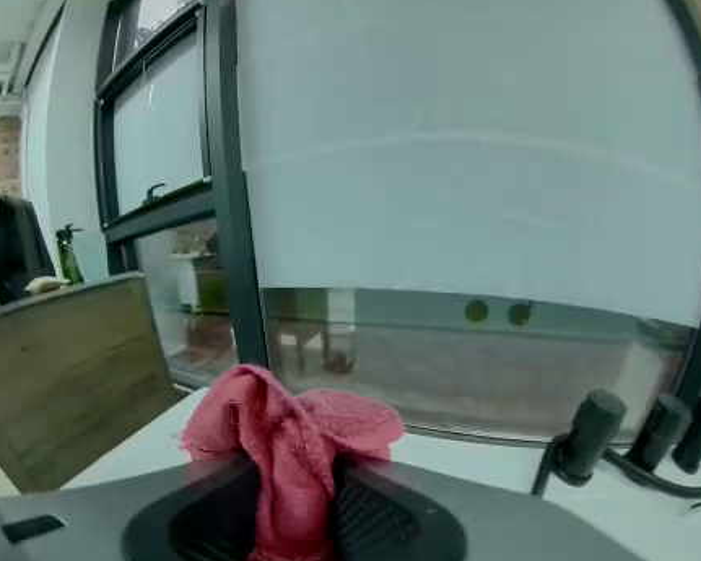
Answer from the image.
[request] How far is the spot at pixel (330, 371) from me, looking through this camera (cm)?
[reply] Roughly 74.4 cm.
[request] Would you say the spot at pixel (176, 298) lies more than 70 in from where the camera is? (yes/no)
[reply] no
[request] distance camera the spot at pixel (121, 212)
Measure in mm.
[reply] Approximately 881 mm.
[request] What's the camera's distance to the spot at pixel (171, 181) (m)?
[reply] Roughly 0.748 m from the viewpoint.
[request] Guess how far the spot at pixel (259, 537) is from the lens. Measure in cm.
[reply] Roughly 6.3 cm.
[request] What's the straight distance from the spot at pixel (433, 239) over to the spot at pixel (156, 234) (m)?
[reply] About 1.058 m.
